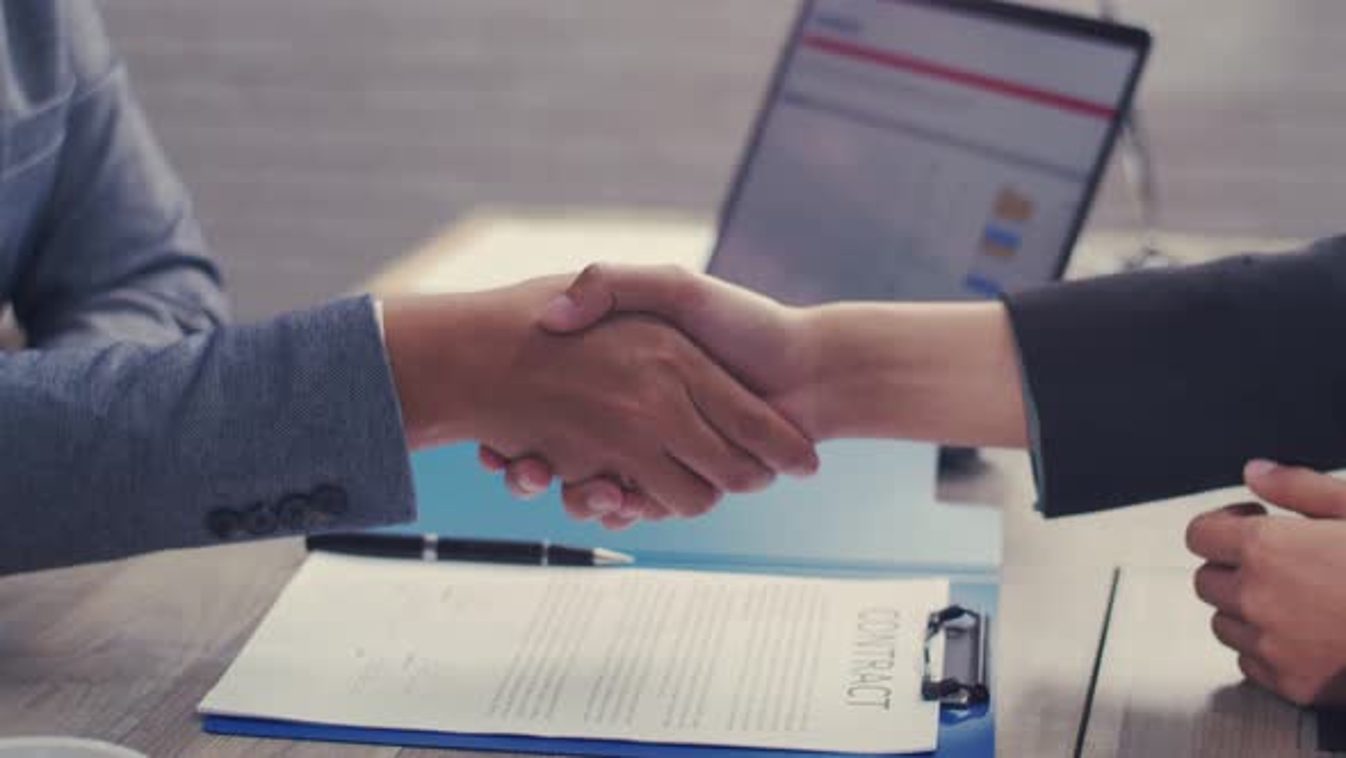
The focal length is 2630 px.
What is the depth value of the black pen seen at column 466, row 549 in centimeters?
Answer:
109.6 centimeters
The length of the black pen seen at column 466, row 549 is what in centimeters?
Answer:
13.7 centimeters
